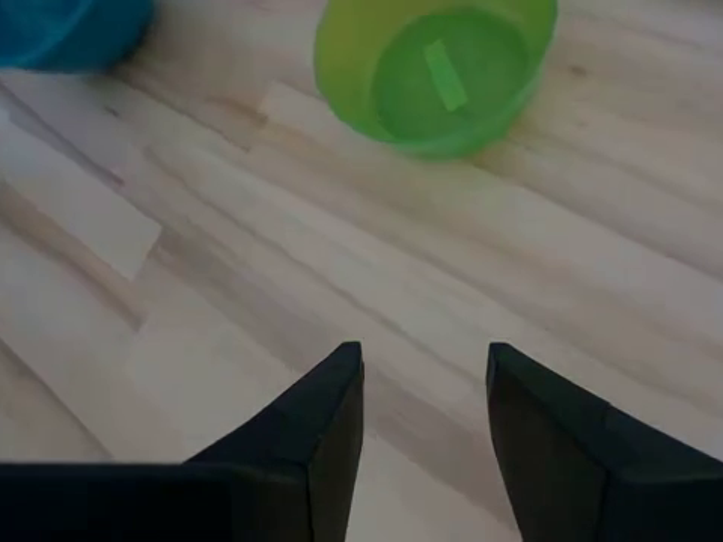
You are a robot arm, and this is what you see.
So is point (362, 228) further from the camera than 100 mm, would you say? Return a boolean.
true
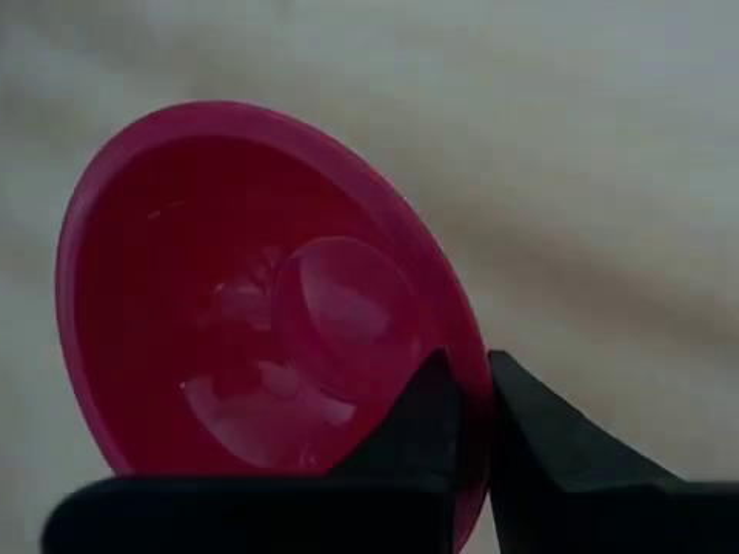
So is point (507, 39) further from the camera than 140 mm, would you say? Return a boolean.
true
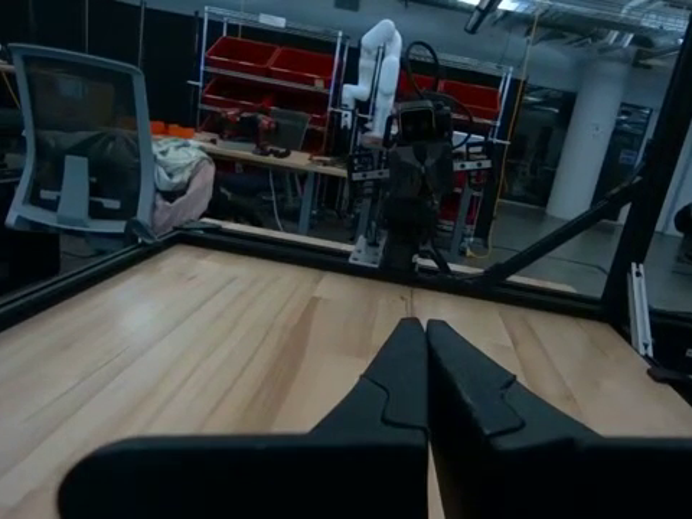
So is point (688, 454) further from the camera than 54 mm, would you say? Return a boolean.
false
